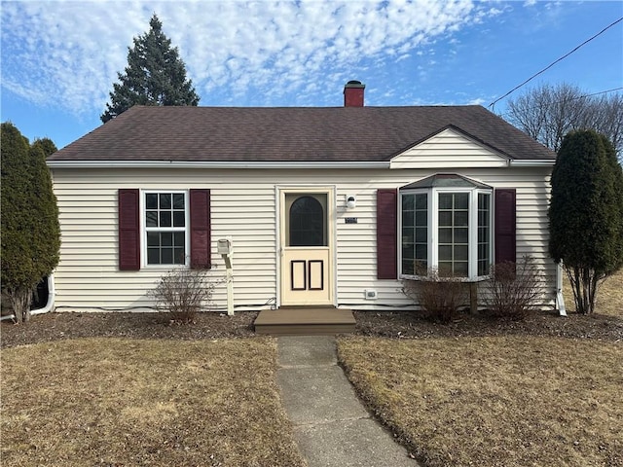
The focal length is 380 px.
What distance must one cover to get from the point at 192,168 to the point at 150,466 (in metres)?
4.96

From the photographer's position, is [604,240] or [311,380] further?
[604,240]

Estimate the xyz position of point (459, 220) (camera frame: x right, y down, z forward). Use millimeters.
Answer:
(2413, -214, 6219)

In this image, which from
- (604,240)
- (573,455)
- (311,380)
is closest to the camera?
(573,455)

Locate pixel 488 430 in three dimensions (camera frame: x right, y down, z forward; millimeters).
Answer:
(1357, 1513, 2938)

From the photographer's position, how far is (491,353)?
4742 millimetres

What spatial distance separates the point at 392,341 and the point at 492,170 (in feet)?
11.7

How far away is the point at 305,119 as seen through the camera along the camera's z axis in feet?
28.2

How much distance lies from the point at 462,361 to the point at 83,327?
5523mm

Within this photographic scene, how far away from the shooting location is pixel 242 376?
403cm

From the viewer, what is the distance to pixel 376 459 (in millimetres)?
2621

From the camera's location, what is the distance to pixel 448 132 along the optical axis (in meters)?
6.55

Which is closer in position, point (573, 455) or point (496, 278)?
point (573, 455)

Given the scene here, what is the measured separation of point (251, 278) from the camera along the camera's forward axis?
675cm

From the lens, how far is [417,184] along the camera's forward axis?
6445 mm

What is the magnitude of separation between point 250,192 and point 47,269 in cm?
349

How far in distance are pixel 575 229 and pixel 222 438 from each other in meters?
5.90

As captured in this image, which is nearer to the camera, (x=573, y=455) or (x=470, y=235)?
(x=573, y=455)

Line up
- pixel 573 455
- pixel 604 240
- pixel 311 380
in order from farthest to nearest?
pixel 604 240, pixel 311 380, pixel 573 455

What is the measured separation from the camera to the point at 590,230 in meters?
5.86

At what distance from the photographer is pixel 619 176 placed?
6.09 metres

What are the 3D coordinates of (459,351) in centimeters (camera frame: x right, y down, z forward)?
(187, 149, 482)

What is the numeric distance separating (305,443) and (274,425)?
0.32 meters
